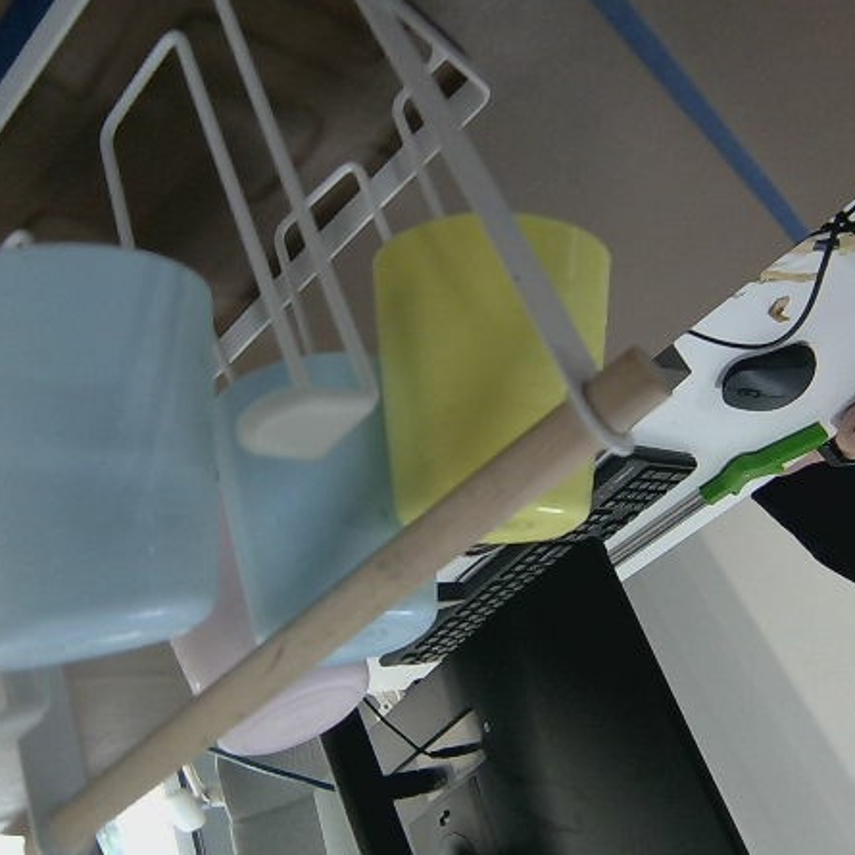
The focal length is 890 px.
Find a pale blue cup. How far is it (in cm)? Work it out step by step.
Position in the image: (52, 364)
Opposite edges: (36, 246), (111, 652)
Span in the image = √((111 − 36)² + (652 − 246)²) = 413 px
True span ≈ 9.0 cm
Distance = focal length × true span ÷ span in the image = 890 × 9.0 ÷ 413 = 19.4 cm
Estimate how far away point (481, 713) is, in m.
0.738
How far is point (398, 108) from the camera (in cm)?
31.2
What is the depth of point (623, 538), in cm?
112.0
